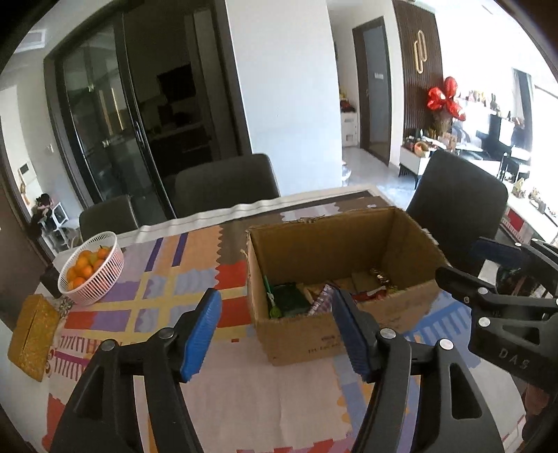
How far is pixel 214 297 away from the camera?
0.112 metres

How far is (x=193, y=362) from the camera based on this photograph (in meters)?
0.073

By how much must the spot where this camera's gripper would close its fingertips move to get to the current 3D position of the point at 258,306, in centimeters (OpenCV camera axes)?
(-1.9, 3.9, 8.7)

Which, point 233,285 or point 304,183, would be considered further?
point 304,183

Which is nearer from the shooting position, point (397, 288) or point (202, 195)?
point (397, 288)

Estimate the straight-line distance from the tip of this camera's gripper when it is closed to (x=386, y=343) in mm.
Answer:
76

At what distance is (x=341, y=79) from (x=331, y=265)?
3.968m

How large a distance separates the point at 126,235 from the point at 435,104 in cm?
286.6

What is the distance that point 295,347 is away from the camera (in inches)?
8.77

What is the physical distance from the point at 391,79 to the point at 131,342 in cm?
296.7

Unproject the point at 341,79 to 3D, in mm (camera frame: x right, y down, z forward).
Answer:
(1153, -2774, 2898)

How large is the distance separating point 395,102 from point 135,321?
111.59 inches

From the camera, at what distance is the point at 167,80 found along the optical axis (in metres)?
1.226

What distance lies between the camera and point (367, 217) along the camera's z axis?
291 mm

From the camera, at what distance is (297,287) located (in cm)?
35.4

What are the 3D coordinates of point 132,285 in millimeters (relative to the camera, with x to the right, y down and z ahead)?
(-353, 118, 432)

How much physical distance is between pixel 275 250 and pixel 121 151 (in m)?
1.598

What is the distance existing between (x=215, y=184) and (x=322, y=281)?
524 millimetres

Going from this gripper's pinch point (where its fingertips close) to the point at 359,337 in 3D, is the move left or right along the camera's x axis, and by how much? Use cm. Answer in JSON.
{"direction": "right", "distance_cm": 3.5}

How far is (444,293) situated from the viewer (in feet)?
0.996

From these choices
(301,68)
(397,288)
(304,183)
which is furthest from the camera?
(304,183)

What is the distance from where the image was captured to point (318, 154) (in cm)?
131.7

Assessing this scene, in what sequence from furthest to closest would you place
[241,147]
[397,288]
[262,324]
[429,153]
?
1. [429,153]
2. [241,147]
3. [397,288]
4. [262,324]

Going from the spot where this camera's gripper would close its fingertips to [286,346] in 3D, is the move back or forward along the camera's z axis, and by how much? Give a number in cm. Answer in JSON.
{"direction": "forward", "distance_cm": 8.7}

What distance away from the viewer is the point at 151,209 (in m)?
1.557

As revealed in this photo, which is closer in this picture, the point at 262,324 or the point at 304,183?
the point at 262,324

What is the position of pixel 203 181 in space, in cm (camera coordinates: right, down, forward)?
(-25.8, -19.6, 70.7)
